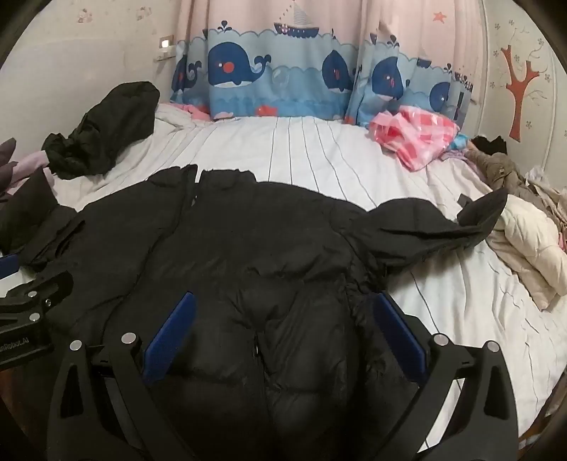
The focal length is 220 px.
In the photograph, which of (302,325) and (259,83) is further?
(259,83)

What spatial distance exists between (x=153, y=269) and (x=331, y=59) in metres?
1.091

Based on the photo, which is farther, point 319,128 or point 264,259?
point 319,128

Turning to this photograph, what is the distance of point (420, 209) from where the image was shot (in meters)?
0.272

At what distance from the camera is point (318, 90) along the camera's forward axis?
0.877m

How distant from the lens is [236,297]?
18.7 cm

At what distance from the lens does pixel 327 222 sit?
1.071 feet

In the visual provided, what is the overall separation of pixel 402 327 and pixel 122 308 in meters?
0.246

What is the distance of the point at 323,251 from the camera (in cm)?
23.7

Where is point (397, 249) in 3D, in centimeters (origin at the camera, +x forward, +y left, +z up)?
(22.1, -12.8, -2.0)

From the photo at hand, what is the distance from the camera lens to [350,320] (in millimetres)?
194

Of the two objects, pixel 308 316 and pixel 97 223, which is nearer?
pixel 308 316

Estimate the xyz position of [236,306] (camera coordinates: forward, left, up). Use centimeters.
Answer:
(18.2, 4.0, -6.6)

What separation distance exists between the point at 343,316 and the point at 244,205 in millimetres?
240

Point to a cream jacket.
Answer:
(528, 248)

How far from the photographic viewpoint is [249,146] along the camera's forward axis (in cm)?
67.4

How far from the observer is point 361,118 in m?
0.832

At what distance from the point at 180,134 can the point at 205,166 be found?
1.034ft
